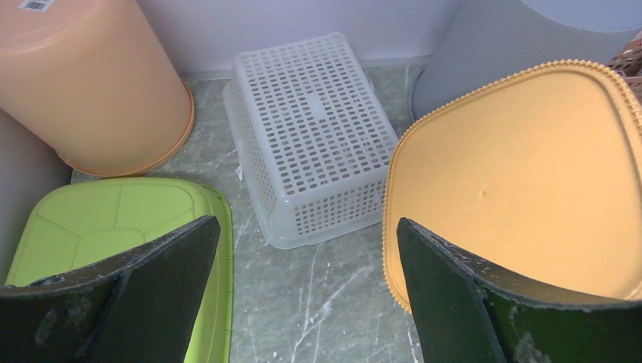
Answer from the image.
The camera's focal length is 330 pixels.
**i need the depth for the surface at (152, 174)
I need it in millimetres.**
548 mm

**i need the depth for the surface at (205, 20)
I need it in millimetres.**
547 mm

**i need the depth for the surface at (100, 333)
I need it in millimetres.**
70 mm

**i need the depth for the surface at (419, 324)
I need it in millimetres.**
116 mm

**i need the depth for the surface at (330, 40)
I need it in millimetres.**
552 mm

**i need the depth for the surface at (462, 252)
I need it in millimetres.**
101 mm

